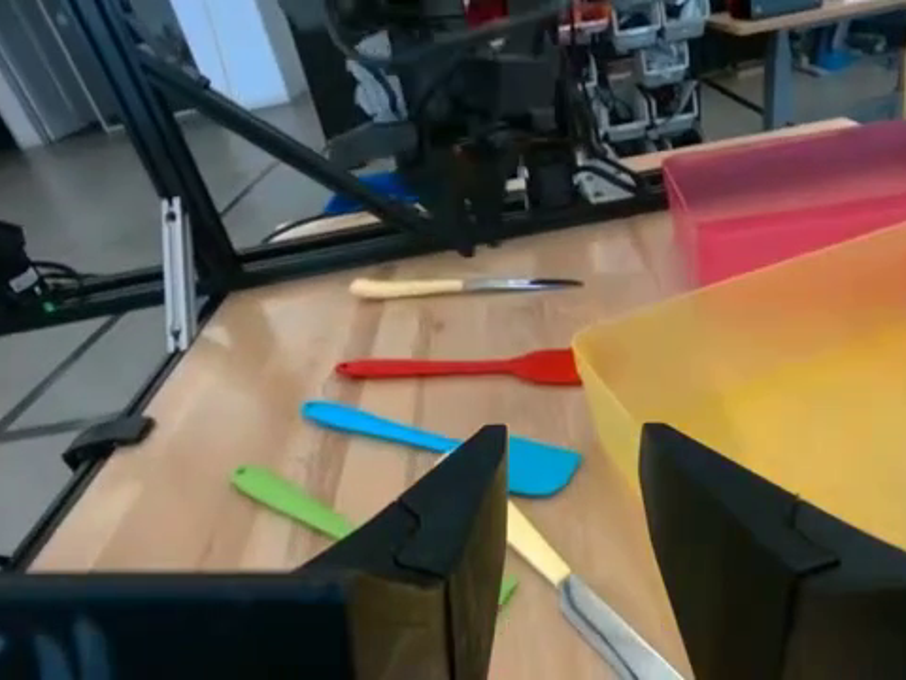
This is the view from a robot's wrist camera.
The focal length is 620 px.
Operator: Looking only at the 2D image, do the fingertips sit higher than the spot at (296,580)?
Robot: yes
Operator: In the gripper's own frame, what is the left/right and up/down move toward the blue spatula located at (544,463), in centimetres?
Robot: 0.8 right, then 13.1 down
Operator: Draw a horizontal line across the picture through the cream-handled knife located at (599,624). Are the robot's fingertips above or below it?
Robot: above
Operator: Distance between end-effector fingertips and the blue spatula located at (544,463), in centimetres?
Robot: 24.5
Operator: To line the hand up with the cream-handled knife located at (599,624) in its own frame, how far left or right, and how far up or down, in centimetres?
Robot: 2.7 right, then 15.0 down
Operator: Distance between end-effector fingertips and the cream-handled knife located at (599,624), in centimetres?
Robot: 18.7
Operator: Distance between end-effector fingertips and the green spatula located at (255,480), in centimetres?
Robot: 32.3
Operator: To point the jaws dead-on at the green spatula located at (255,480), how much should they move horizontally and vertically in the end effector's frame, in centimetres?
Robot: 16.9 left, then 15.6 down
